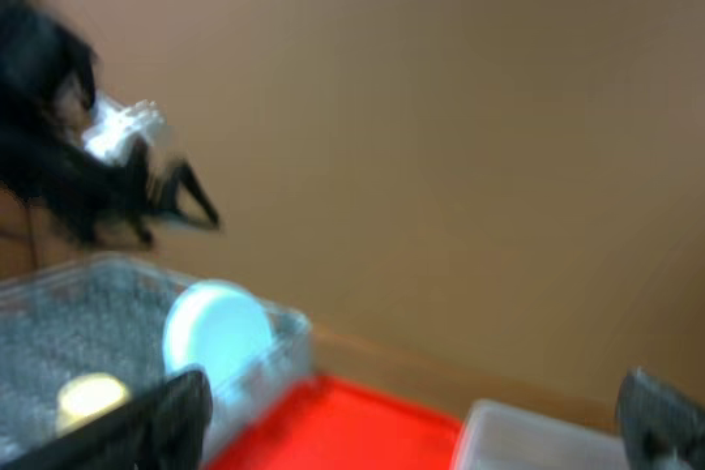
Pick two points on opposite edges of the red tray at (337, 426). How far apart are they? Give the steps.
True size ≈ 29.9 cm
Edge pixels: (256, 423), (460, 423)
Size in the image = 460 - 256 = 204 px
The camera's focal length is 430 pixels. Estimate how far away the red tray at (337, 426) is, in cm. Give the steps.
Depth = focal length × true size / size in the image = 430 × 29.9 / 204 = 63.0 cm
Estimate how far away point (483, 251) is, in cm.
73.7
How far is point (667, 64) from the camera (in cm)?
58.5
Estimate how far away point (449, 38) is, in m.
0.67
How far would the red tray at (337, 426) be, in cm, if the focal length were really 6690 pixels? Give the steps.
Depth = focal length × true size / size in the image = 6690 × 29.9 / 204 = 980.5 cm
